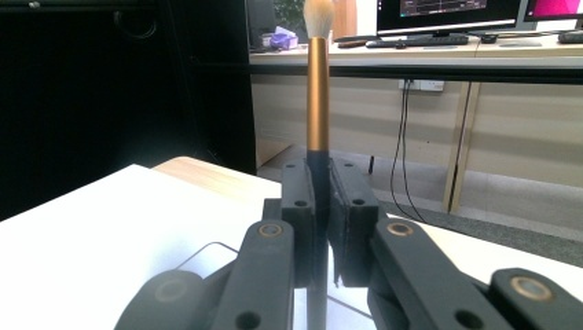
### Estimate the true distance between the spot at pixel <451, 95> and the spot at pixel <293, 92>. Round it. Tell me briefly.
Approximately 0.8 metres.

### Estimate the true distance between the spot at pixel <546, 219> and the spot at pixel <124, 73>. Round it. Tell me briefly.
Approximately 2.0 metres.

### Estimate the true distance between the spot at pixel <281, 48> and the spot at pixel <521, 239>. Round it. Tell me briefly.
Approximately 1.5 metres.

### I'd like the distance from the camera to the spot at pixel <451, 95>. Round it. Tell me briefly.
Approximately 1.2 metres.

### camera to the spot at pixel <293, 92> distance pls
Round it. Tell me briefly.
Looks like 1.6 metres.

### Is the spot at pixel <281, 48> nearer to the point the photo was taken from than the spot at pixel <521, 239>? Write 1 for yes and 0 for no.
0

